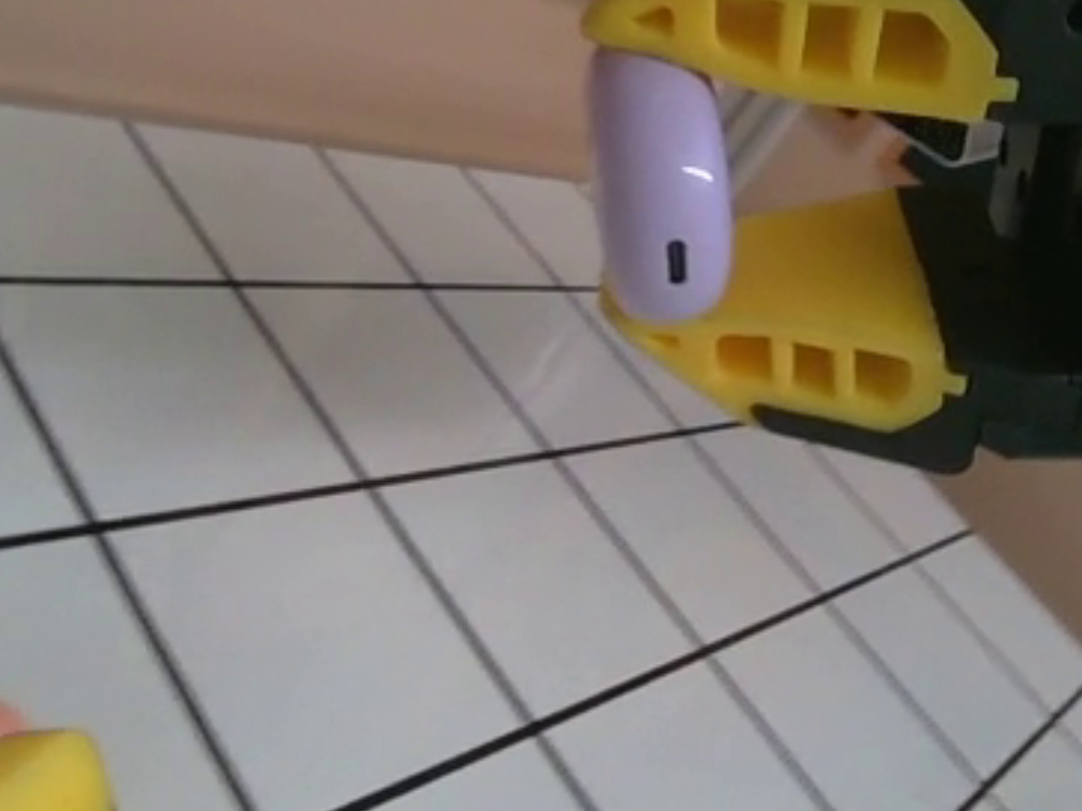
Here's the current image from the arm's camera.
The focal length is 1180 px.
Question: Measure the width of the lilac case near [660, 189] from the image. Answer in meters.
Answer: around 0.021 meters

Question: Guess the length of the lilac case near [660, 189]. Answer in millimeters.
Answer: around 41 millimeters

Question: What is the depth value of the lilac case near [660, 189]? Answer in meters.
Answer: around 0.178 meters

